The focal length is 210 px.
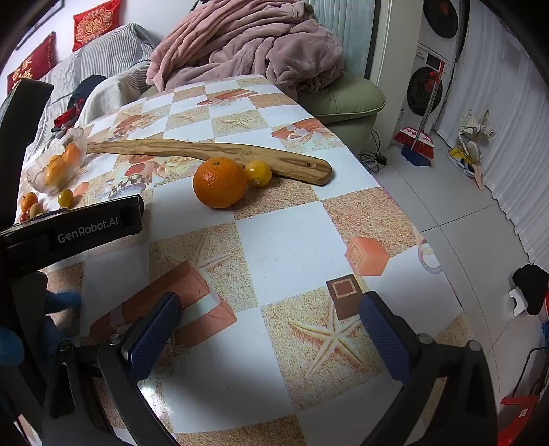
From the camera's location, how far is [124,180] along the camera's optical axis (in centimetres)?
19.2

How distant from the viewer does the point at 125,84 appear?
50.4 centimetres

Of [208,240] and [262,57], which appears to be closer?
[208,240]

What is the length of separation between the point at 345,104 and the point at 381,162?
2.244 feet

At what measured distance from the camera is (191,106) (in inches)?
11.87

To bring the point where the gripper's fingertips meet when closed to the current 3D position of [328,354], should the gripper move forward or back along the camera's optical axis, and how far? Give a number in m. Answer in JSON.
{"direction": "back", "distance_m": 0.028}

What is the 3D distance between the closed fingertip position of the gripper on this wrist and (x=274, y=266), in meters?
0.017

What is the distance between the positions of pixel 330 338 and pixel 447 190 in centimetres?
151.4

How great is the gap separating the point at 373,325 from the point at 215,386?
0.090m

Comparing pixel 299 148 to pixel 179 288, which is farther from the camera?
pixel 299 148

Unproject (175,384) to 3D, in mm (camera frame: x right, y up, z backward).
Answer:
(-54, -86, -89)

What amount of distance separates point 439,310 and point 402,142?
1488 mm

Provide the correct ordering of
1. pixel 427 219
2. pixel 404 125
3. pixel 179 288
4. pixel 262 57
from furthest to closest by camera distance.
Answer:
pixel 404 125
pixel 427 219
pixel 262 57
pixel 179 288

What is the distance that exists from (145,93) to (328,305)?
2.983ft

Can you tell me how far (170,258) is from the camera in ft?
0.451

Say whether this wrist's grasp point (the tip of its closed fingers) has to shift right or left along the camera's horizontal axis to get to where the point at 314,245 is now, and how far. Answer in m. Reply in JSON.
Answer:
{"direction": "right", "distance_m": 0.030}

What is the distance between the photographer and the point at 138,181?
0.188 metres

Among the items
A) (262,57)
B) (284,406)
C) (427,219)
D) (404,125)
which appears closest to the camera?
(284,406)

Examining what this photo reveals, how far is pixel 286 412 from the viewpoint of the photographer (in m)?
0.083

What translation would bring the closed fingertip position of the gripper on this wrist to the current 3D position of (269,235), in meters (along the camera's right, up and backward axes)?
(-0.001, 0.036, -0.019)

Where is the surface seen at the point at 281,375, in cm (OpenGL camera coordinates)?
(0.6, -7.6, -9.6)

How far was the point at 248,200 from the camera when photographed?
0.167 m

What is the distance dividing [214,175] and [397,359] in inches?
5.84

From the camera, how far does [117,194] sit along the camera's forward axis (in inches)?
7.05

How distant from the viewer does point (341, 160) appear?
19.9 cm

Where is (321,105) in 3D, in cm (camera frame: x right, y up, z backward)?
(16.5, 40.6, -56.4)
